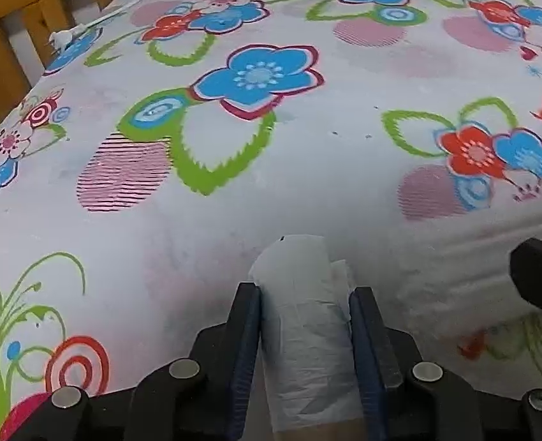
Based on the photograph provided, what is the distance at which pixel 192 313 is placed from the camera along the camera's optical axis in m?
0.140

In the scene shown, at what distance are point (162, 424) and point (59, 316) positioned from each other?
0.349ft

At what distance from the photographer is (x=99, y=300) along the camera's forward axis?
0.149 meters

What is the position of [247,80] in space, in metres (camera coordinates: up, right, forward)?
(0.088, -0.015, 0.236)

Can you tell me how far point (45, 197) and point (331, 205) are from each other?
0.515ft

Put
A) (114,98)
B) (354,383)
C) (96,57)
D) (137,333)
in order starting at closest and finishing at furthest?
(354,383), (137,333), (114,98), (96,57)

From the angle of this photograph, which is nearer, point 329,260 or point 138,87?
point 329,260

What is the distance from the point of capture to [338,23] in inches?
10.82

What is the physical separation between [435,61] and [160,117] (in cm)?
17.8

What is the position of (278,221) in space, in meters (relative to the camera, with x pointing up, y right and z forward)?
(0.000, 0.003, 0.161)

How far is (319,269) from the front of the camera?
130 millimetres

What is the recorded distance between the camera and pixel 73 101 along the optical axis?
0.261 meters

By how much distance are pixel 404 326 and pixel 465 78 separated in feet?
0.543

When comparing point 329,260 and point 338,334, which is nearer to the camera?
point 338,334

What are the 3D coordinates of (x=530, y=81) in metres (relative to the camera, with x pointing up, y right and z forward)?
(0.087, 0.164, 0.199)

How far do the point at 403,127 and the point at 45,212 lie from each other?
0.636 ft

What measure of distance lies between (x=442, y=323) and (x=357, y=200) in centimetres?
6.3

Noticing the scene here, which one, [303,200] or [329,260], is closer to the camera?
[329,260]

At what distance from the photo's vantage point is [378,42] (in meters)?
0.248

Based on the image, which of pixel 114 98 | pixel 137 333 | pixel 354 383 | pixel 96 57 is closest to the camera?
pixel 354 383

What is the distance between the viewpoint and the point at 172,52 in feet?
0.931

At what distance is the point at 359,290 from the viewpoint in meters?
0.119

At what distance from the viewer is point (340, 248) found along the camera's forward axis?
148 millimetres
